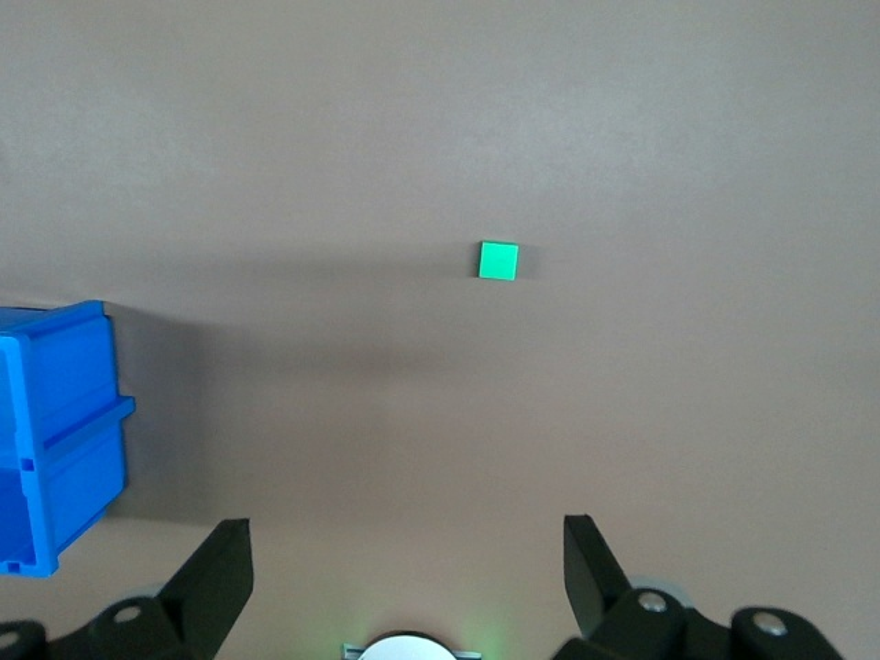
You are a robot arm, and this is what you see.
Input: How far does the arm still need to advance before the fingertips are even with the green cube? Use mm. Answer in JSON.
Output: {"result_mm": 382}
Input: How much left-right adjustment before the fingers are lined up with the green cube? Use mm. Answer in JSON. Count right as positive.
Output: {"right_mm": 71}
